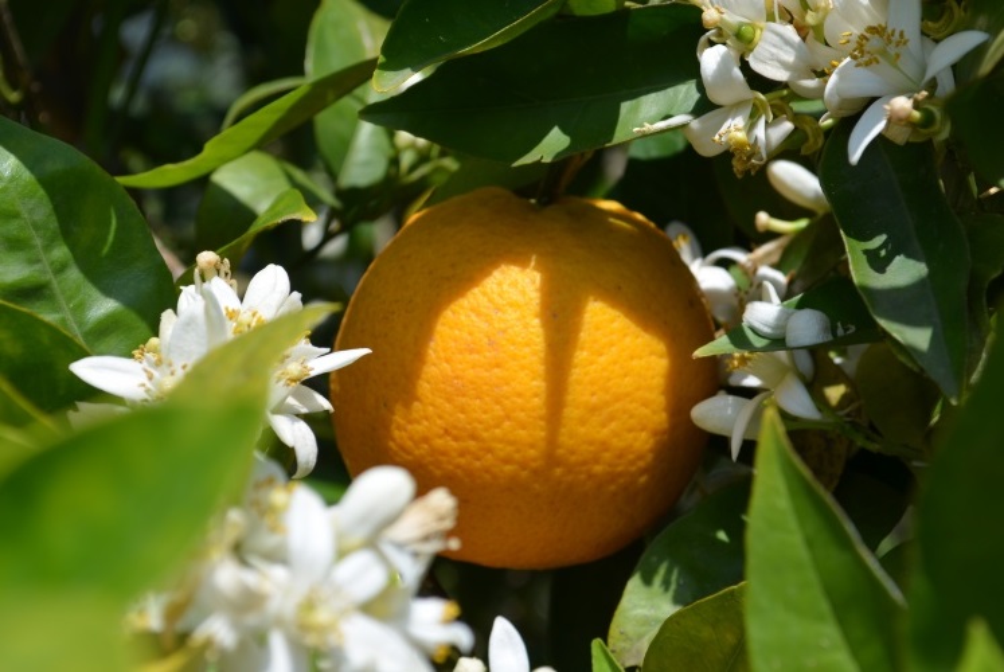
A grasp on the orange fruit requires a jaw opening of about 7.2 cm.
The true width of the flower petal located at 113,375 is 0.7 cm.
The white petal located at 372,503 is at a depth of 33.0 cm.
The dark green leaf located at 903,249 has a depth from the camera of 39.1 cm.
